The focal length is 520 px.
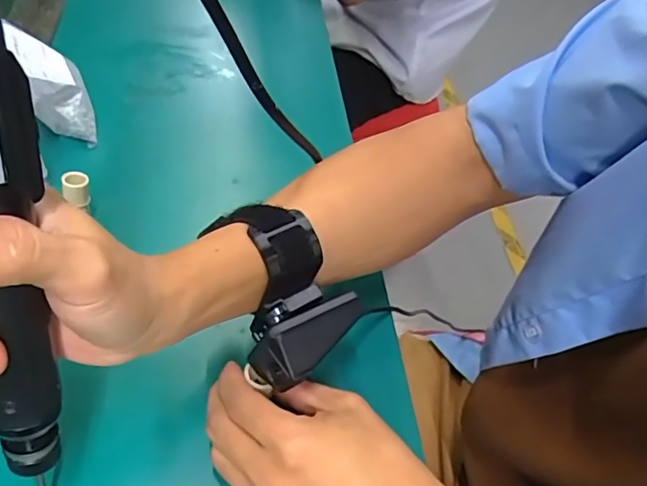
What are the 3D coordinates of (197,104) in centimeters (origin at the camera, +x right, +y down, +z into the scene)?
(-12.6, -13.4, 49.9)

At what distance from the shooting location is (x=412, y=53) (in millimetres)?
860

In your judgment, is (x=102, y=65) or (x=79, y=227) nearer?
(x=79, y=227)

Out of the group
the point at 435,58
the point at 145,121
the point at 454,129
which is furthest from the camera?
the point at 435,58

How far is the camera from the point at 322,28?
70.5cm

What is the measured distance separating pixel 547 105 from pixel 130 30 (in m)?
0.447

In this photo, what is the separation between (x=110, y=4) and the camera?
1.879 ft

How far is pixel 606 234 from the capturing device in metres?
0.296

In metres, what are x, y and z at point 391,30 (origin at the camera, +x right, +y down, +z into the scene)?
(0.098, -0.336, 0.871)

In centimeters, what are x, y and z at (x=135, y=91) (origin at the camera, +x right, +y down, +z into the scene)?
(-19.0, -15.0, 50.2)

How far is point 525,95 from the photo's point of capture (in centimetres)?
29.6

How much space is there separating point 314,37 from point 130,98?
301 millimetres

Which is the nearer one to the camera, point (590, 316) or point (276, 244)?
point (276, 244)

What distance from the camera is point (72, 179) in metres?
0.358

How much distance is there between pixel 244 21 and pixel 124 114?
0.258 m

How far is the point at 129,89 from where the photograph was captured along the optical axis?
50.4 cm

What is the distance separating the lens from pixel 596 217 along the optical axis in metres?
0.296

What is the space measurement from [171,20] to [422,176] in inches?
15.91

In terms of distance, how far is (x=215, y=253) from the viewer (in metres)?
0.245

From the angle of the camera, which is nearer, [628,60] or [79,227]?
[79,227]

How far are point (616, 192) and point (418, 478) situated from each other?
0.173 metres

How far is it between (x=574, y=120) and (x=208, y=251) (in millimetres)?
195

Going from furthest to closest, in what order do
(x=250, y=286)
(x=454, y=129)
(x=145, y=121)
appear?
(x=145, y=121) → (x=454, y=129) → (x=250, y=286)
